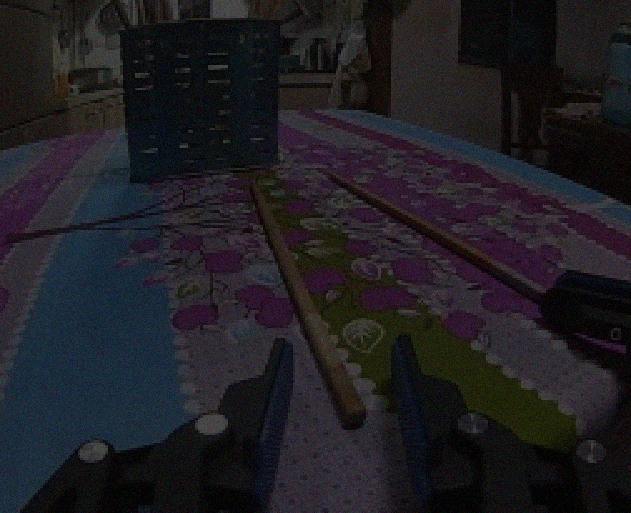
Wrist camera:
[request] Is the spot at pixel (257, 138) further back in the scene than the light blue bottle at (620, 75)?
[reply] No
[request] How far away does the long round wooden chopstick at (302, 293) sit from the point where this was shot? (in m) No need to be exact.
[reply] 0.17
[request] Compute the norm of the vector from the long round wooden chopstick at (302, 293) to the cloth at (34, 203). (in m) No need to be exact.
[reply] 0.28
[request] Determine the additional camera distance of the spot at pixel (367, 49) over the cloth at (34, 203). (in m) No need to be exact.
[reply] 1.21
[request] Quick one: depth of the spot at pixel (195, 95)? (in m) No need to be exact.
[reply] 0.31
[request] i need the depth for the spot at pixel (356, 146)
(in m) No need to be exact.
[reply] 0.45
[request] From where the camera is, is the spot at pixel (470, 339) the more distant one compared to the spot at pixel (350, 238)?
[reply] No
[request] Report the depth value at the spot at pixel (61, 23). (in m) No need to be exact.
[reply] 2.28
